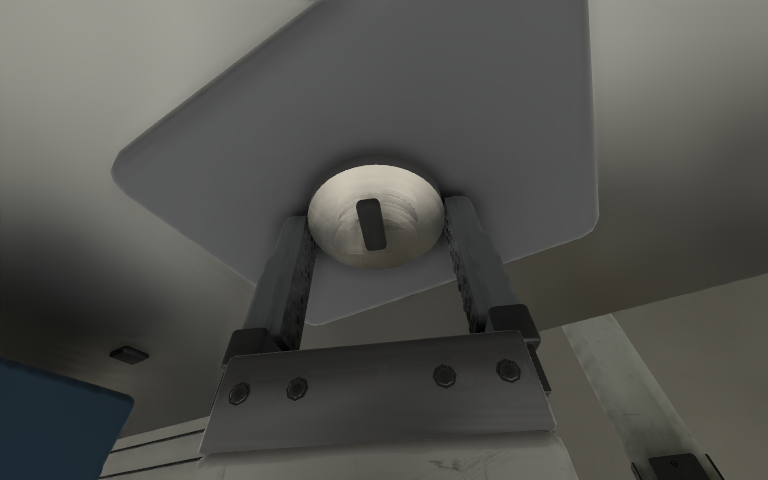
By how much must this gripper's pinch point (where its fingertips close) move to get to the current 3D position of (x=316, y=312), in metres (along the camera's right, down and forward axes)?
(-0.038, 0.052, 0.052)

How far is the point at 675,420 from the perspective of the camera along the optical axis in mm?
447

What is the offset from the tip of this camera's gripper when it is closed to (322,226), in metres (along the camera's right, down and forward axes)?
(-0.021, 0.003, -0.013)

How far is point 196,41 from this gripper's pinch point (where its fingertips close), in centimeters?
12.1

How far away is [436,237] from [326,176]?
0.169 feet

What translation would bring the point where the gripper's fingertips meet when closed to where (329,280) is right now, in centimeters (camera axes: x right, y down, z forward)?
(-2.6, 3.0, 3.1)

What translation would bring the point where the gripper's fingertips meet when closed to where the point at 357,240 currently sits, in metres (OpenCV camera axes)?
(-0.008, 0.008, -0.012)

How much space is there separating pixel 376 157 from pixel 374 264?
0.147 feet

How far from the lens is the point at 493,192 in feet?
0.406

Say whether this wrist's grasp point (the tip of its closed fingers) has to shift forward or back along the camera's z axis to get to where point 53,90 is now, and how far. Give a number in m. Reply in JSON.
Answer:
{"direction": "forward", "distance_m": 0.024}

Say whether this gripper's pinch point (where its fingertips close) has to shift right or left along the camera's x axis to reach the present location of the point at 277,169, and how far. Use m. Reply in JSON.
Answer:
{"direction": "left", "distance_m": 0.038}

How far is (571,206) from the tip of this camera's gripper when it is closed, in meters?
0.084

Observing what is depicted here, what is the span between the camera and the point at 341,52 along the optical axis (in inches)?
3.45

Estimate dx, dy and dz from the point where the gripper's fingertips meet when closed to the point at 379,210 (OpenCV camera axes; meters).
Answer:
(0.001, -0.002, -0.031)

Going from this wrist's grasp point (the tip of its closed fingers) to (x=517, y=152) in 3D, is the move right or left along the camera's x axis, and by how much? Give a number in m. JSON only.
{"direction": "right", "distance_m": 0.052}

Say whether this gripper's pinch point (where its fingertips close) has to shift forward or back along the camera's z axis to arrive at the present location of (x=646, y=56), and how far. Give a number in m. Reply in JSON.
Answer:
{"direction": "forward", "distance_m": 0.021}

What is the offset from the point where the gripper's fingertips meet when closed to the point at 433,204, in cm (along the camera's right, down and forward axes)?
(2.2, -0.5, -1.6)

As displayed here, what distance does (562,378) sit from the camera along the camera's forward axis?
1236 mm

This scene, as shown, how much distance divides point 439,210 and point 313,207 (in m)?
0.049

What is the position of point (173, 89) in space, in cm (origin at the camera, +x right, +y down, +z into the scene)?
(-10.9, -7.8, 15.5)
